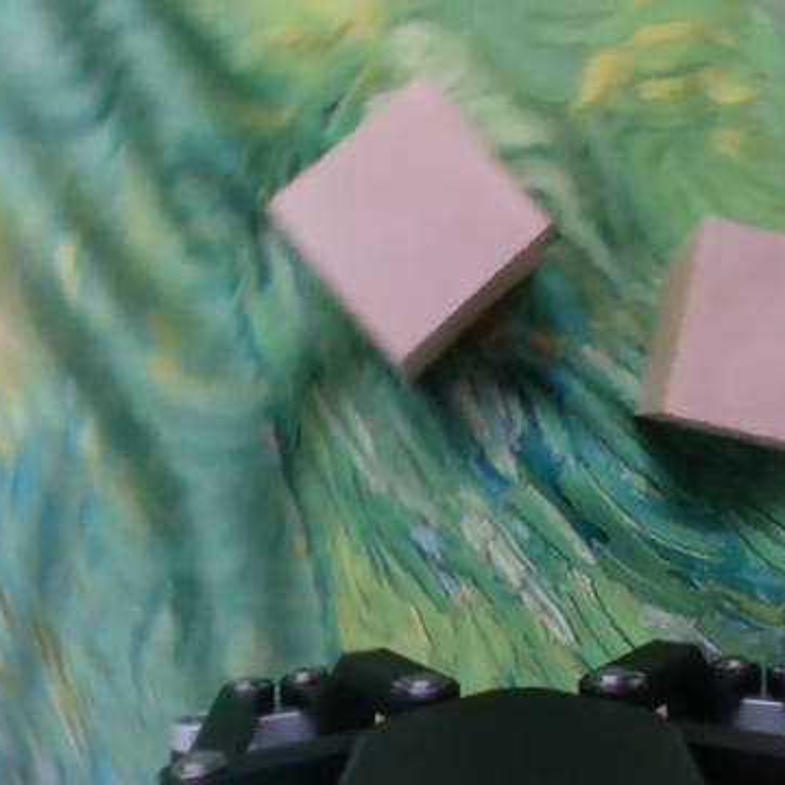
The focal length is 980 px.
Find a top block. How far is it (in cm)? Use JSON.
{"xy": [415, 227], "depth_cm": 27.7}
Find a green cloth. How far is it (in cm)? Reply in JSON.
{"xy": [203, 509], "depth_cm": 32.0}
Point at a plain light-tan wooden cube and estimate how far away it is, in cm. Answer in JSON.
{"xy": [775, 297], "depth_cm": 28.1}
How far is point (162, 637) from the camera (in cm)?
32.4
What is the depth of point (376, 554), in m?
0.33
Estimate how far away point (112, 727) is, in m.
0.32
